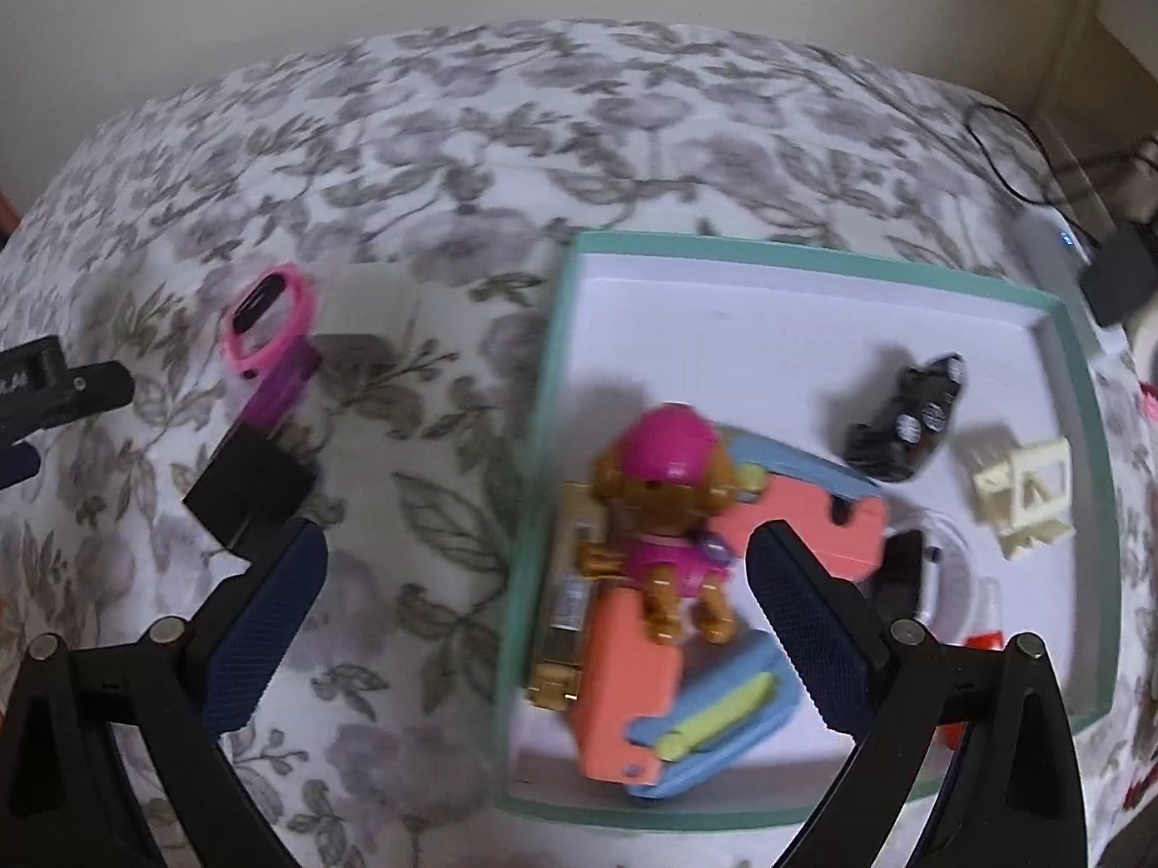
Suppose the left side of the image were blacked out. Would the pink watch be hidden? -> yes
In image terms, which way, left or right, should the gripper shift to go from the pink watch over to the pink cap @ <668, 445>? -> right
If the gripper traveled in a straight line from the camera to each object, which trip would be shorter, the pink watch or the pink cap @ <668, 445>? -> the pink cap
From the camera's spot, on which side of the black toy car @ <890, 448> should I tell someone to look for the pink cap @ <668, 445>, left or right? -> left
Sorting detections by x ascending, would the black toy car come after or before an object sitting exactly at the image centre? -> after
